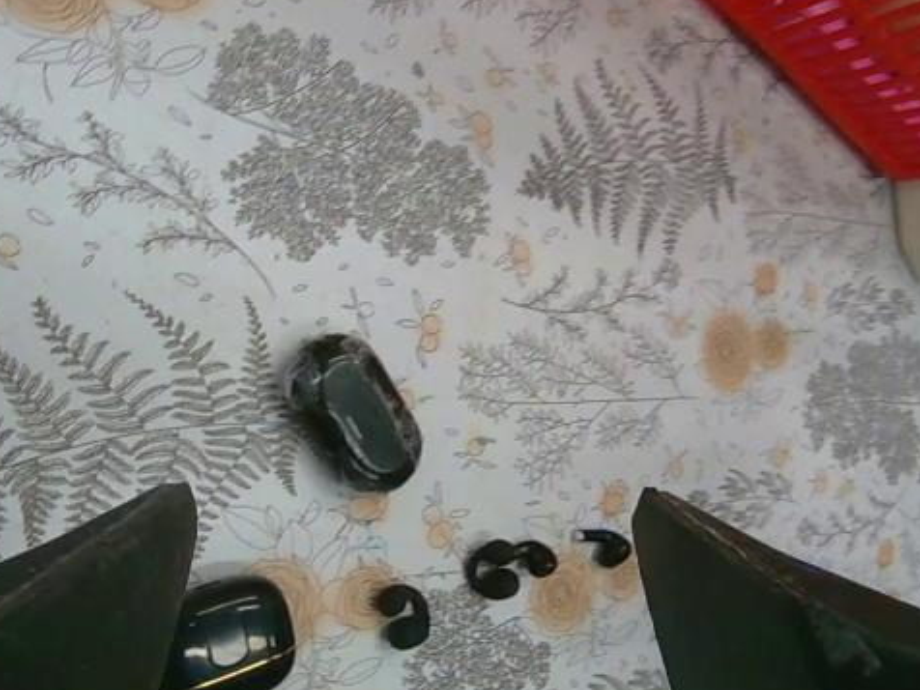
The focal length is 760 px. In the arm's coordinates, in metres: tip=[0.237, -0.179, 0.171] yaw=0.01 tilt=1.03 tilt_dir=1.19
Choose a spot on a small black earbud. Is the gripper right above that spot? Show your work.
Small black earbud: at (408, 631)
Going straight down, the gripper lands at: (192, 476)
Gap right in the image ≈ 0.087 m
Gap up in the image ≈ -0.065 m
Image right, in the arm's axes = (cos(yaw), sin(yaw)) = (cos(0.01), sin(0.01)) = (1.000, 0.010)
Image up, in the arm's axes = (-sin(yaw), cos(yaw)) = (-0.010, 1.000)
Move = gap right × image right + gap up × image up = 0.087 × (1.000, 0.010) + (-0.065) × (-0.010, 1.000) = (0.088, -0.064) m
New position = tip + move = (0.237, -0.179) + (0.088, -0.064) = (0.325, -0.243) m
Distance to move = √(0.088² + (-0.064)²) = 0.109 m
Lined up (within 0.02 m)? 0.109 ≥ 0.02, so no
